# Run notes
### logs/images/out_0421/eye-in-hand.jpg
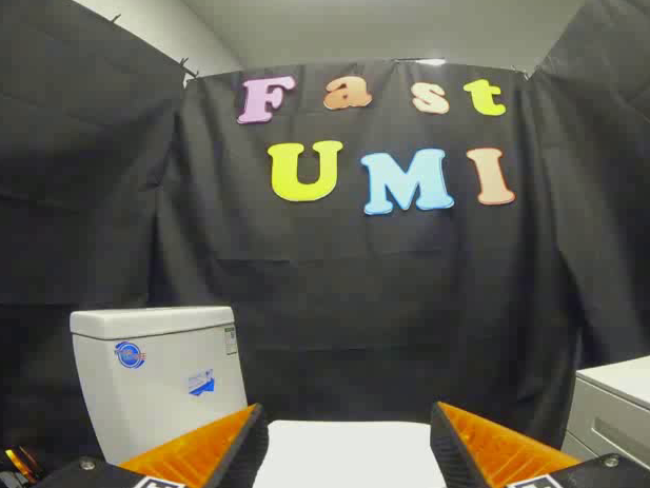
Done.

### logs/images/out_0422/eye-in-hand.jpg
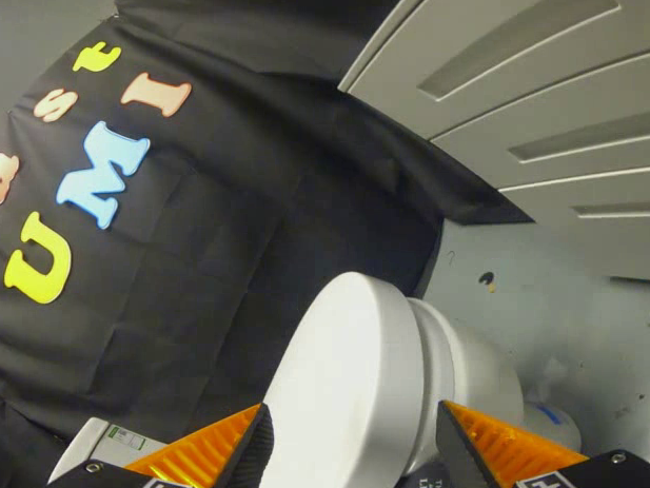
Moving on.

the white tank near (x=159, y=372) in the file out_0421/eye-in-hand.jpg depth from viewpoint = 46.9 centimeters.
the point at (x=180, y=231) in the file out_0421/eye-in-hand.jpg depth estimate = 136.6 centimeters.
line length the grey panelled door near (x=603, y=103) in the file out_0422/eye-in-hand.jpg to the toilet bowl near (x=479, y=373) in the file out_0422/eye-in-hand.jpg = 26.0 centimeters.
